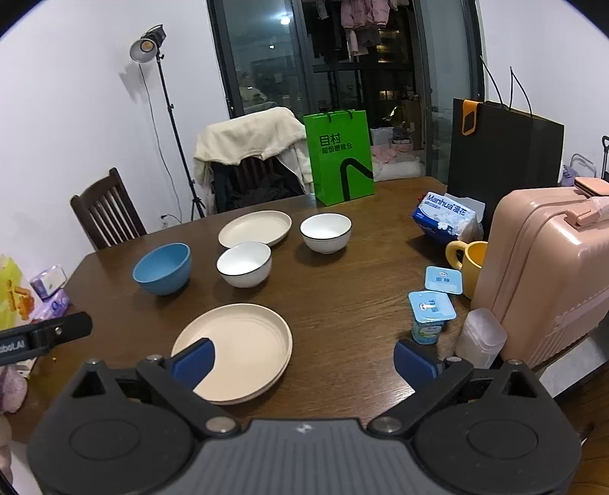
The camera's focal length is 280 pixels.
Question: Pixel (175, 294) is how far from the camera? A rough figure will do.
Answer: The camera is 24 inches from pixel (175, 294).

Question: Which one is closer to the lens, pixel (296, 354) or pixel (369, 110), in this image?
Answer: That would be pixel (296, 354).

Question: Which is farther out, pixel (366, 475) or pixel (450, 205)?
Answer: The farther one is pixel (450, 205).

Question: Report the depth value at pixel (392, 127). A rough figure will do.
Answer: That's 140 inches.

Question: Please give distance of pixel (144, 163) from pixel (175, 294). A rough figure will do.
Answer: Somewhere around 58 inches.

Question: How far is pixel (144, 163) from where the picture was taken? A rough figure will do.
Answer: It's 62 inches away.

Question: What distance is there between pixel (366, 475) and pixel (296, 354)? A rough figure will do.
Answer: I get 16 inches.

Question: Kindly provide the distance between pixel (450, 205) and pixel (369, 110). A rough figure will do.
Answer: I get 148 inches.

